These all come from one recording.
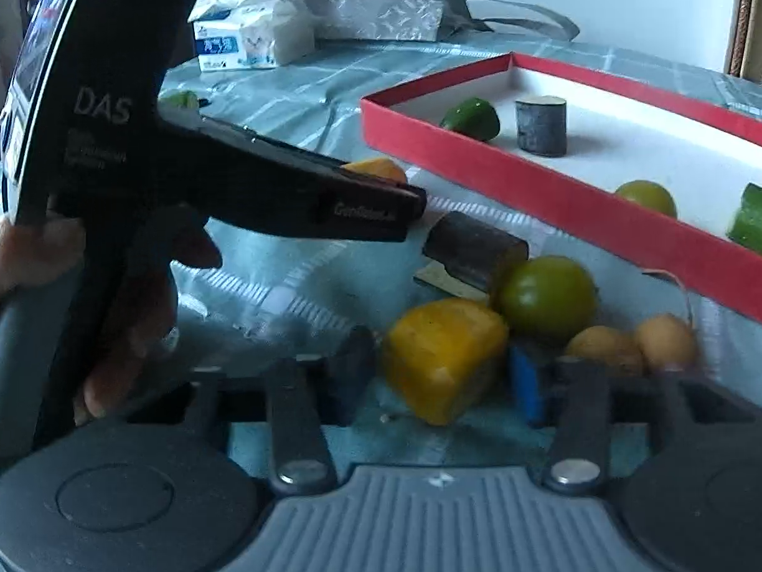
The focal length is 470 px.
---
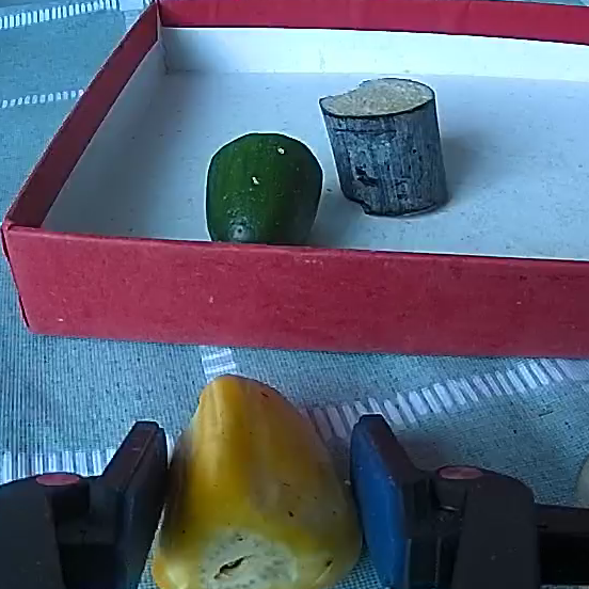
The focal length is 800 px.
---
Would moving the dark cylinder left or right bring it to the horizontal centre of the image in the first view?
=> left
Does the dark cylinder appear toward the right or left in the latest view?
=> right
